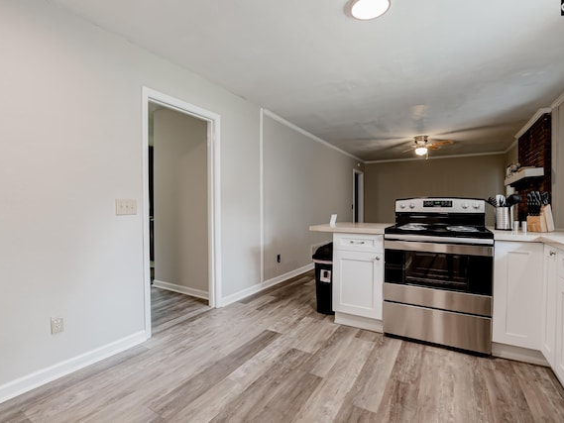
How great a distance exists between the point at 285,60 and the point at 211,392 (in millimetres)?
2625

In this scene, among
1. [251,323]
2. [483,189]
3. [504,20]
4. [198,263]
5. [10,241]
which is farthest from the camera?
[483,189]

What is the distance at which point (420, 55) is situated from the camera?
2533 millimetres

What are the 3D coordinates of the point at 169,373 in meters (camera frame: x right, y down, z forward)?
(-0.76, 1.10, 1.94)

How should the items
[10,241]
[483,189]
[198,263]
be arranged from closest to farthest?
[10,241], [198,263], [483,189]

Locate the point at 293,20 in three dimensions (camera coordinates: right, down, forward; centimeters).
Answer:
(8, -134, 204)

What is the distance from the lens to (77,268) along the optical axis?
6.45 ft

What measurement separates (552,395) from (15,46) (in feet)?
12.4

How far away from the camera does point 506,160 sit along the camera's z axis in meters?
6.85

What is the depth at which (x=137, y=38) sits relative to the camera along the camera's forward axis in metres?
2.22

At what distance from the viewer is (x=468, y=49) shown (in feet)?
7.91

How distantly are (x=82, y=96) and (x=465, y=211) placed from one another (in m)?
3.23

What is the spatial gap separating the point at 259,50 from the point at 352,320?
8.38 feet

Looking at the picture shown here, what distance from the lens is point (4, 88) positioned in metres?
1.63

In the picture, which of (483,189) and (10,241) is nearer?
(10,241)

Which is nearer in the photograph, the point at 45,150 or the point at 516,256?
the point at 45,150

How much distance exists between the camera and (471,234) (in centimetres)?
224

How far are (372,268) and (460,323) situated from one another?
75 cm

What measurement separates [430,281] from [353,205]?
5.29 meters

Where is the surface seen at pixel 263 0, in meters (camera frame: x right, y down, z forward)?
(-0.12, -1.33, 1.83)

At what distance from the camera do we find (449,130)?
502 centimetres

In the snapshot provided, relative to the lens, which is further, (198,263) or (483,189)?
(483,189)

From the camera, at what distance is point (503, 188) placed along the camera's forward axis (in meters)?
7.07
